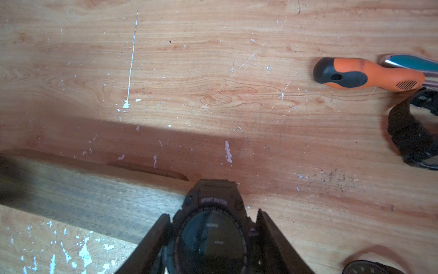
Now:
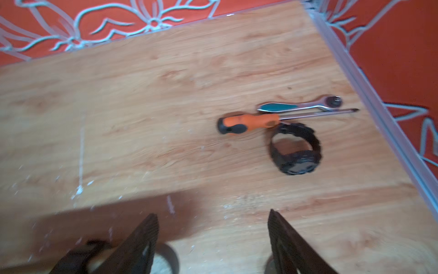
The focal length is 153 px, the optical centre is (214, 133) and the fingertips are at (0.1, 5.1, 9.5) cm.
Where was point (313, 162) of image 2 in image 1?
out of view
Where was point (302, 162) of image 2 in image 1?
out of view
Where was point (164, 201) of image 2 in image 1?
[221, 146]
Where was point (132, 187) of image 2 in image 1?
[185, 118]
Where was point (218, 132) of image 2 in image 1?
[311, 79]
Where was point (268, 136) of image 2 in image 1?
[386, 104]
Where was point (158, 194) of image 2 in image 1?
[214, 136]
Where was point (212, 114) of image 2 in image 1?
[304, 54]
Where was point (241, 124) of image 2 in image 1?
[362, 73]
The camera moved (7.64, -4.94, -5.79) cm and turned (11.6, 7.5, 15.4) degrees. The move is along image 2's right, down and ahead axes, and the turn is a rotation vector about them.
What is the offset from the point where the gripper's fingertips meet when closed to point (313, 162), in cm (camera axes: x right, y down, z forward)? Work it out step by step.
Match in image 1: out of view, so can't triangulate
Depth by eye: about 21.3 cm
Right of the camera: about 13.9 cm
Down from the camera: about 3.7 cm
Offset = (right, down, depth) - fingertips = (13.9, 3.7, 21.3) - (0.1, 5.1, 9.5) = (13.8, -1.4, 11.8) cm
Between the fingers? no
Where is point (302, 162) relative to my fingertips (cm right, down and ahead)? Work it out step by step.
Match in image 1: out of view, so can't triangulate
Depth by eye: about 21.2 cm
Right of the camera: about 12.2 cm
Down from the camera: about 3.8 cm
Offset = (right, down, depth) - fingertips = (12.2, 3.8, 21.2) - (0.1, 5.1, 9.5) = (12.1, -1.3, 11.7) cm
Between the fingers? no
